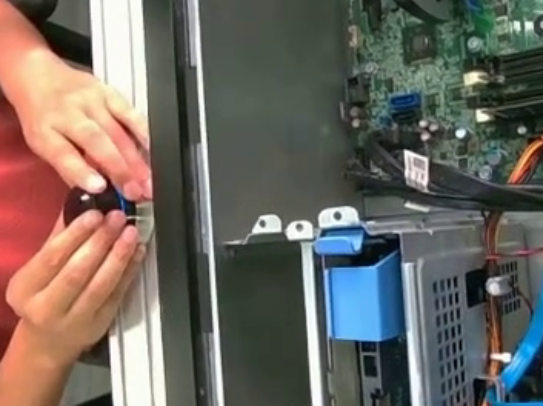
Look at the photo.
From where this photo was taken, how far away is the spot at pixel column 56, row 146?
Answer: Approximately 0.514 meters.
Between the spot at pixel column 288, row 396 and the spot at pixel column 497, row 65, what's the distance?
Answer: Approximately 0.202 meters.
How far is the spot at pixel column 56, row 146 from the spot at pixel column 28, row 40?
Answer: Approximately 0.174 meters.
For the log: distance between the spot at pixel column 460, row 13 and the spot at pixel column 536, row 292?
Answer: Approximately 0.156 meters.
How far off is the spot at pixel column 342, row 237 from whoever took this picture?
Answer: Approximately 0.215 meters.
Give me the depth of the spot at pixel column 497, row 65.
Answer: Approximately 0.313 meters.
What's the z-distance of the spot at pixel column 460, row 13 from the camera?
Answer: Approximately 0.325 meters.
Need depth of the spot at pixel column 536, row 292 from the camera.
Answer: Approximately 0.308 meters.
